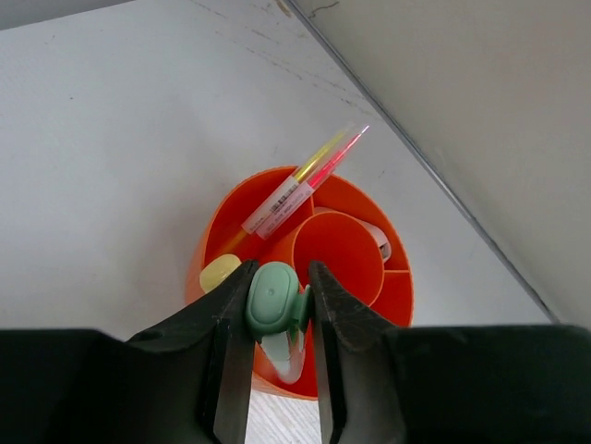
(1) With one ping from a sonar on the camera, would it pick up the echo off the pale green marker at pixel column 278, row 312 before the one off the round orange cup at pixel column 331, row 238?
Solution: Yes
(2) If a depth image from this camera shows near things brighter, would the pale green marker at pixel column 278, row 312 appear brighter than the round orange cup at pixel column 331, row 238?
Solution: Yes
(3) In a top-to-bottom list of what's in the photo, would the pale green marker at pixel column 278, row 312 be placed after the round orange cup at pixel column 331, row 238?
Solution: Yes
